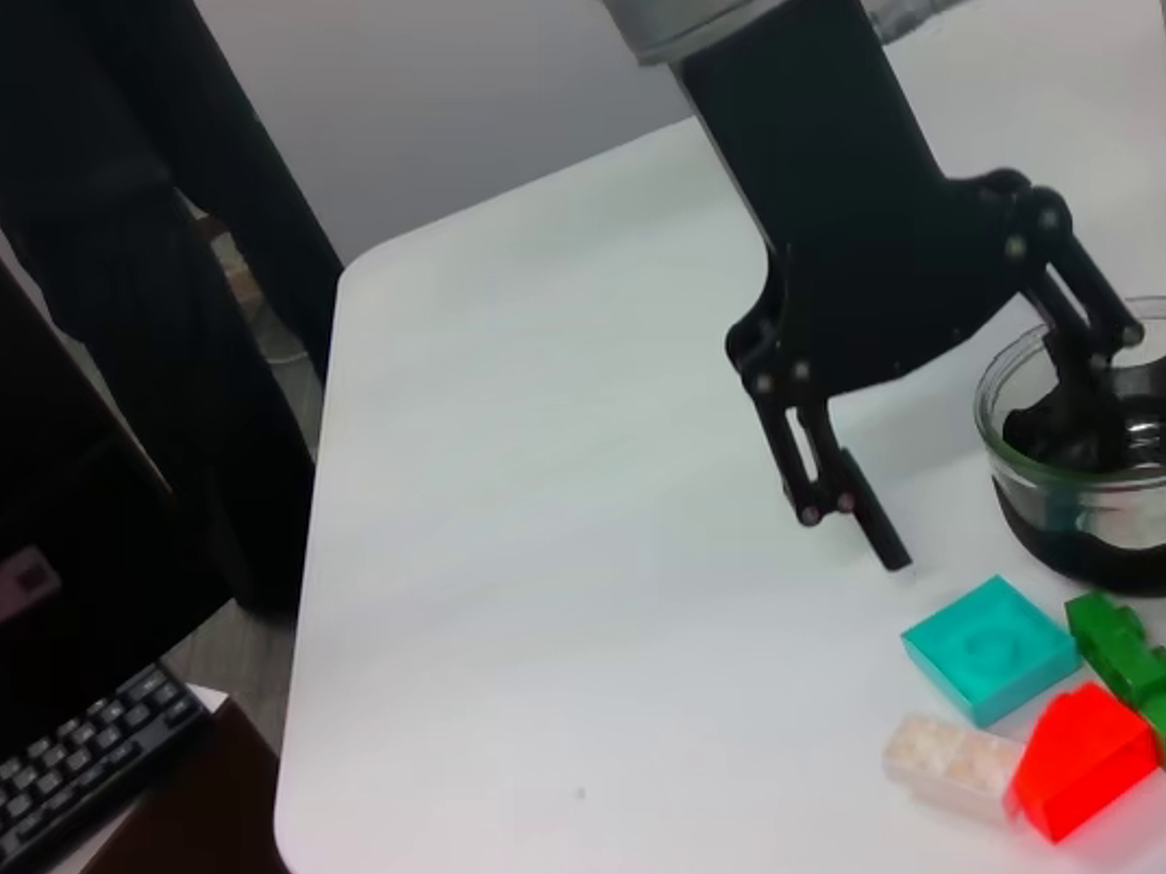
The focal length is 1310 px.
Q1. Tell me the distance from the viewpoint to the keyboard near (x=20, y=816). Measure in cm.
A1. 71.3

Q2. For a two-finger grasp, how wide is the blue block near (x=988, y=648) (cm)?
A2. 3.3

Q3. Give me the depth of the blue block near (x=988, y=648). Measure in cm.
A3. 33.3

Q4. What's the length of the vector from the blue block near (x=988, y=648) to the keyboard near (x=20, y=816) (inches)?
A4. 23.2

